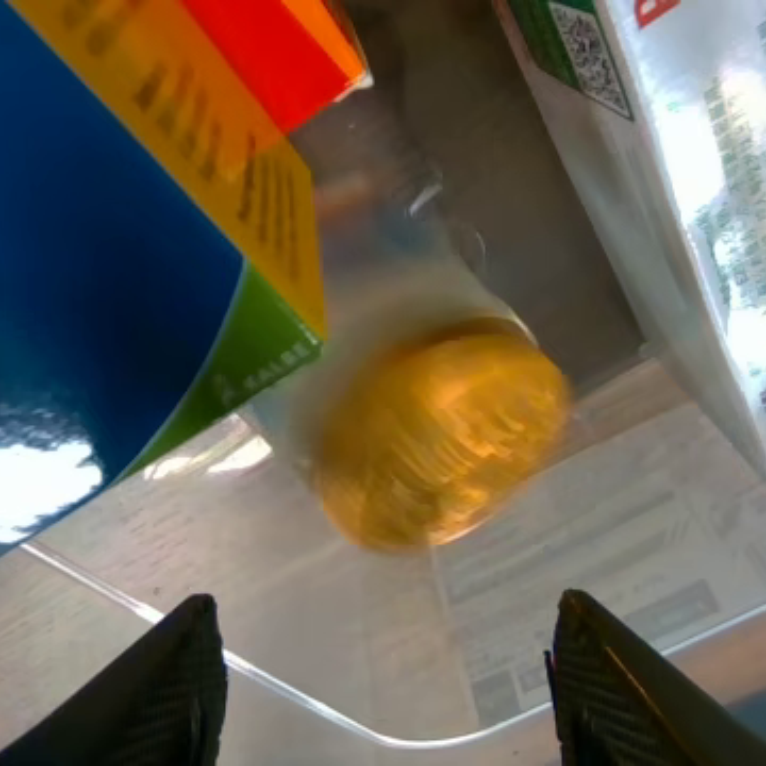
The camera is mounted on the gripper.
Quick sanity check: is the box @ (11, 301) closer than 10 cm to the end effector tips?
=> yes
